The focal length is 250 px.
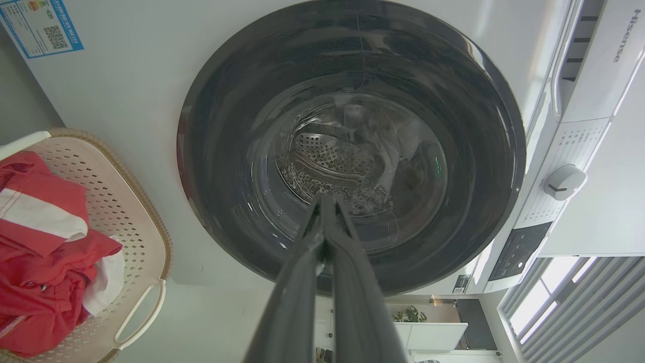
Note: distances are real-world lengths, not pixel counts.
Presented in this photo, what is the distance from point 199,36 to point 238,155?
0.157 metres

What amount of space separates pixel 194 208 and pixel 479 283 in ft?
1.964

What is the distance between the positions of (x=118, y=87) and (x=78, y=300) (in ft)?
1.069

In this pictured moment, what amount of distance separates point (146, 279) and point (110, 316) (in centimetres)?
7.3

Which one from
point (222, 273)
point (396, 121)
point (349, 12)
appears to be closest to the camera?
point (349, 12)

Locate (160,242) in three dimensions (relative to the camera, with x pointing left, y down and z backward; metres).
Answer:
(0.292, 0.089, -0.431)

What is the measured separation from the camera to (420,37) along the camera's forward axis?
9.82 inches

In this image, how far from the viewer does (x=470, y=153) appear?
1.019 feet

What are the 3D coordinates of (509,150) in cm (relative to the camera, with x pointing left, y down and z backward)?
(-22.1, -5.1, -28.8)

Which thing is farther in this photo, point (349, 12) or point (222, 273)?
point (222, 273)

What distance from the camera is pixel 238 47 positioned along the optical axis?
273 millimetres

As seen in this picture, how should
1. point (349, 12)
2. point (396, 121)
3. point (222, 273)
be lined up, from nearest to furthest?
1. point (349, 12)
2. point (396, 121)
3. point (222, 273)

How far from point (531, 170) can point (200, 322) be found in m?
1.025

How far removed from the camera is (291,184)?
1.443 ft

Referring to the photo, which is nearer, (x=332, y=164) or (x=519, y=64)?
(x=519, y=64)

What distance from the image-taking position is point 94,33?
30.3 cm

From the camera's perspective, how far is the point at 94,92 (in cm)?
34.6

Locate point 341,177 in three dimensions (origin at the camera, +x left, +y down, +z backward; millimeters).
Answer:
(-30, -27, -425)

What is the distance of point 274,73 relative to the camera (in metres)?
0.294

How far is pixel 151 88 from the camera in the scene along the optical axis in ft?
1.093

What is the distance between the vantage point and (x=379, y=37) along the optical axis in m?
0.253

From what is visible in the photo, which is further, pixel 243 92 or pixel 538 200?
pixel 538 200

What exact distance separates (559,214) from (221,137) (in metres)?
0.583
